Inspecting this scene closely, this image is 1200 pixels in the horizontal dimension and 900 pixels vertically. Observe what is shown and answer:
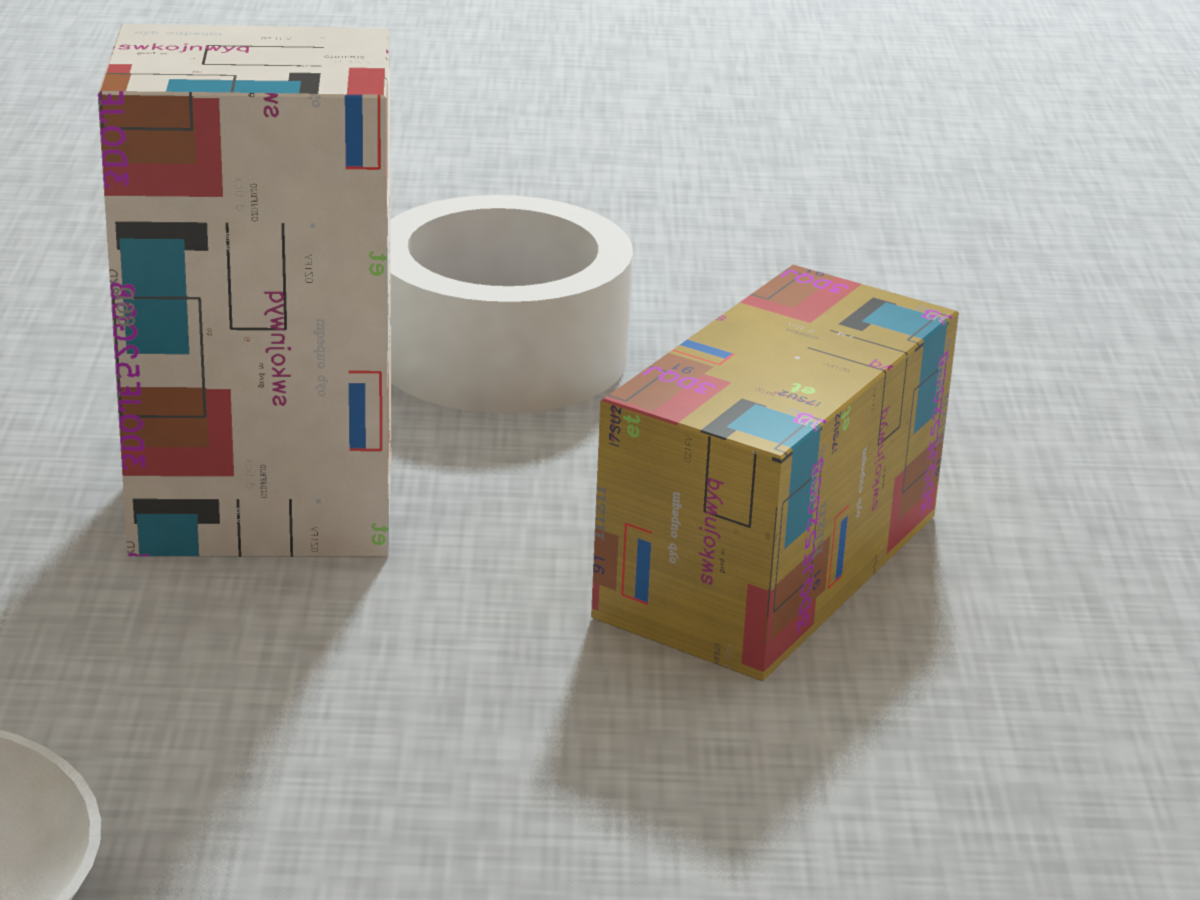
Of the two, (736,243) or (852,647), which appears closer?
(852,647)

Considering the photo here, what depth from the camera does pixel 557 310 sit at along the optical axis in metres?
0.932

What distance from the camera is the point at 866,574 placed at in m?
0.845

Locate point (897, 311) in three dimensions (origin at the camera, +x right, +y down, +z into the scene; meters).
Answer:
(0.103, -0.048, 0.846)

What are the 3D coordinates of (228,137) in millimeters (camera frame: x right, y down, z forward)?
(-118, -99, 772)

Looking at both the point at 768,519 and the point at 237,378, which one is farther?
the point at 237,378

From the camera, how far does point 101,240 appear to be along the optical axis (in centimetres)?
107.6

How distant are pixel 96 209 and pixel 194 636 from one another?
36.0 centimetres

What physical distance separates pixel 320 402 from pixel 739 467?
151mm

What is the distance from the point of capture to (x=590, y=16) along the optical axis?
53.78 inches

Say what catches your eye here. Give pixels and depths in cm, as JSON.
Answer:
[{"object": "box", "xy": [770, 467], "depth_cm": 75.5}]

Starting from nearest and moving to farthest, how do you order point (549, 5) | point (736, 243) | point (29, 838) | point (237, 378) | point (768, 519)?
point (29, 838)
point (768, 519)
point (237, 378)
point (736, 243)
point (549, 5)

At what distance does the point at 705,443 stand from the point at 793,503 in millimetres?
34

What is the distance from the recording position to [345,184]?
782 mm

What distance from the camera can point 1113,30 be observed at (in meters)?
1.379

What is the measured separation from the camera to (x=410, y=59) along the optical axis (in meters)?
1.294

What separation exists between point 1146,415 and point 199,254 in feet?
1.285

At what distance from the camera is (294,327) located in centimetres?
80.5
